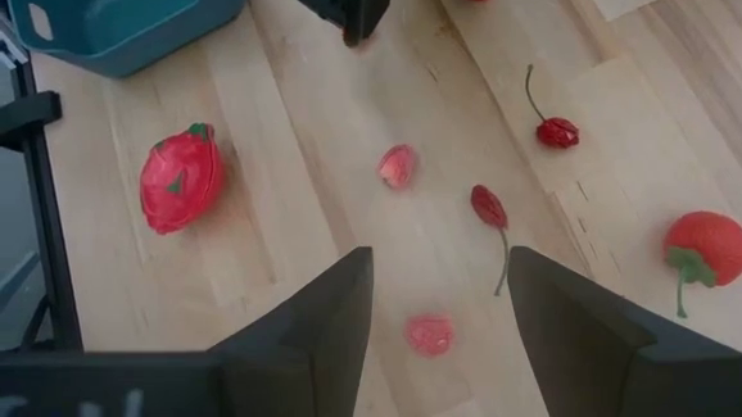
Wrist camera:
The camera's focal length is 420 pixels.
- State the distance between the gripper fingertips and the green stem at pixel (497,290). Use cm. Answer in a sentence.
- The gap between the jaw tips and the green stem at pixel (497,290) is about 15.9 centimeters.
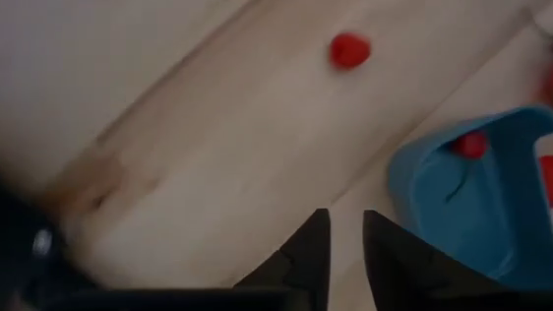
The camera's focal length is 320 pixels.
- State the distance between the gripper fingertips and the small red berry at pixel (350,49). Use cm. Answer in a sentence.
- The gap between the jaw tips and the small red berry at pixel (350,49) is about 13.2 centimeters.
